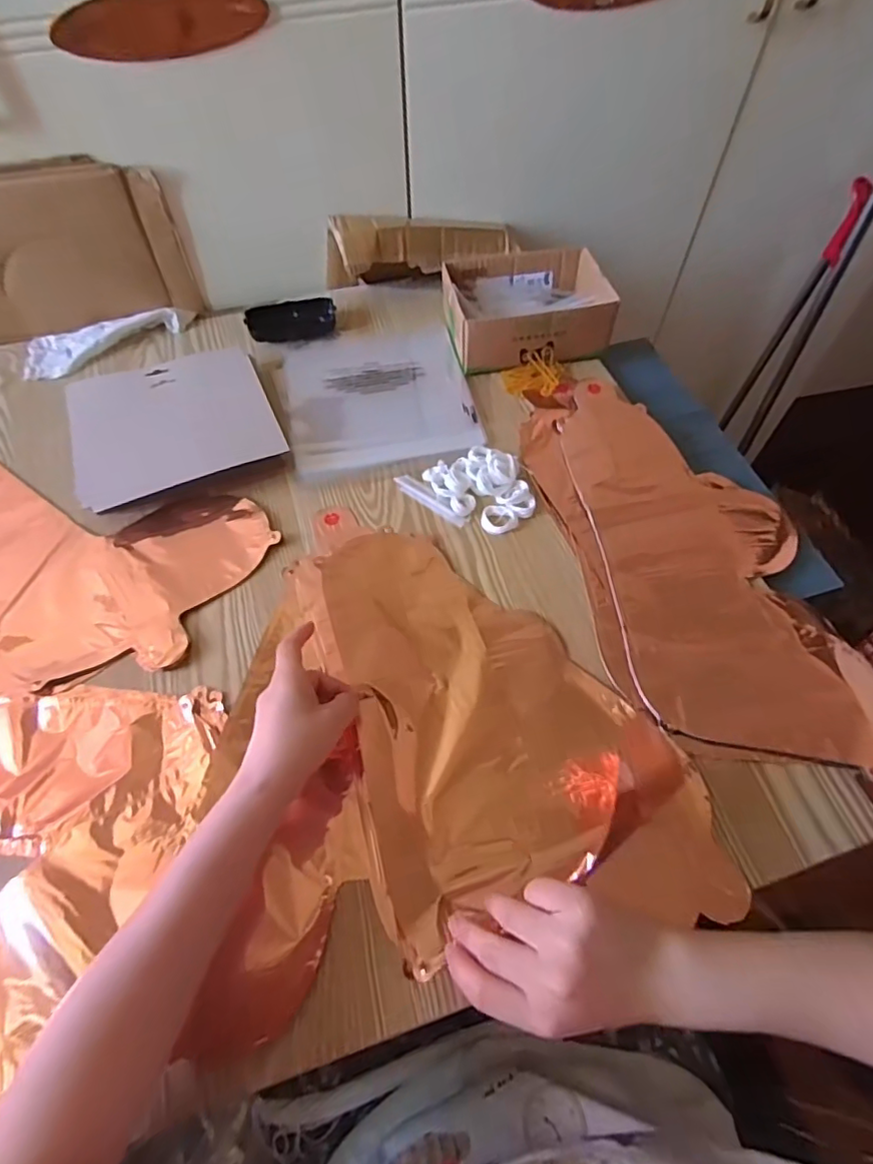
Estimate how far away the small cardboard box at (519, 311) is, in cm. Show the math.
Endpoints: (445, 320), (620, 298)
Actual size: about 21.3 cm
Size in pixels = sqrt((620 - 445)^2 + (320 - 298)^2) = 176 px
Focal length: about 560 px
Distance = focal length * actual size / size in pixels = 560 * 21.3 / 176 = 67.8 cm
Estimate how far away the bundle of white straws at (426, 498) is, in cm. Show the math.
Endpoints: (395, 477), (466, 523)
Actual size: about 8.6 cm
Size in pixels = sqrt((466 - 395)^2 + (523 - 477)^2) = 85 px
Distance = focal length * actual size / size in pixels = 560 * 8.6 / 85 = 56.7 cm
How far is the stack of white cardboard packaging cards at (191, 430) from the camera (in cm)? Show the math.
Endpoints: (71, 455), (265, 391)
Actual size: about 21.6 cm
Size in pixels = sqrt((265 - 71)^2 + (455 - 391)^2) = 204 px
Distance = focal length * actual size / size in pixels = 560 * 21.6 / 204 = 59.3 cm
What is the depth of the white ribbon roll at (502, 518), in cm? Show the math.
Endpoints: (479, 520), (519, 520)
Actual size: about 3.9 cm
Size in pixels = 519 - 479 = 40 px
Distance = focal length * actual size / size in pixels = 560 * 3.9 / 40 = 54.6 cm
